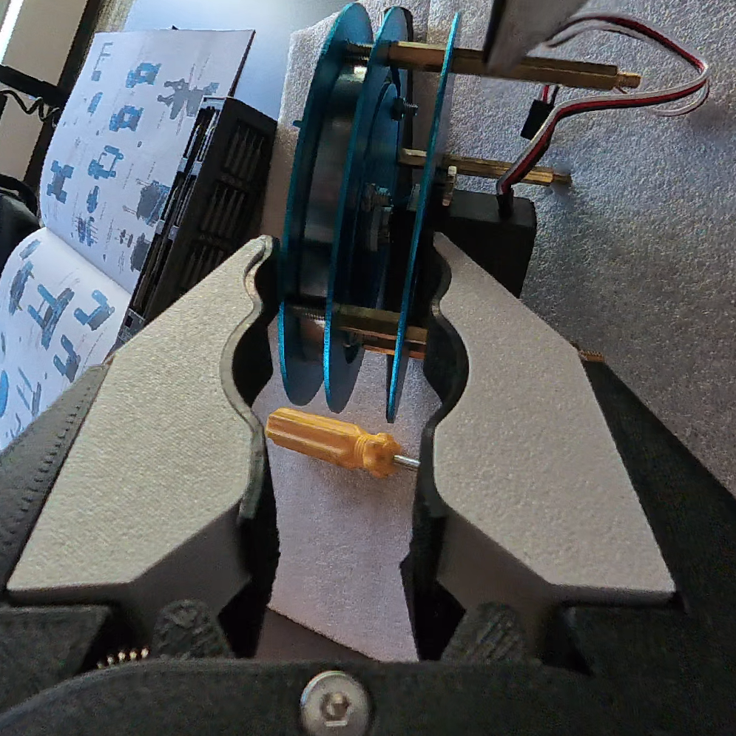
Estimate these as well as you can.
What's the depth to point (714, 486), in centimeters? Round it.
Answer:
8
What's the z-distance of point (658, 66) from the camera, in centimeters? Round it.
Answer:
19
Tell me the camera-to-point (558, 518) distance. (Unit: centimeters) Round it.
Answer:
7
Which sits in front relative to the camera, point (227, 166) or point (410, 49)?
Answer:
point (410, 49)
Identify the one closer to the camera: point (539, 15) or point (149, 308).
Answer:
point (539, 15)
